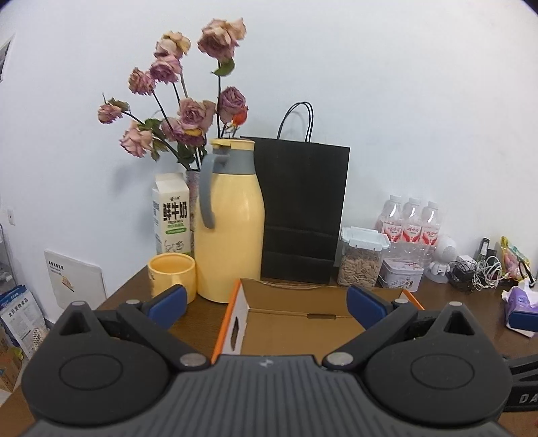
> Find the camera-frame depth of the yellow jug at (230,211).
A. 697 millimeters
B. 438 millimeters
B.
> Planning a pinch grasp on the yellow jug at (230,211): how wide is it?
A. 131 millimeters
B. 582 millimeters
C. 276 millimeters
A.
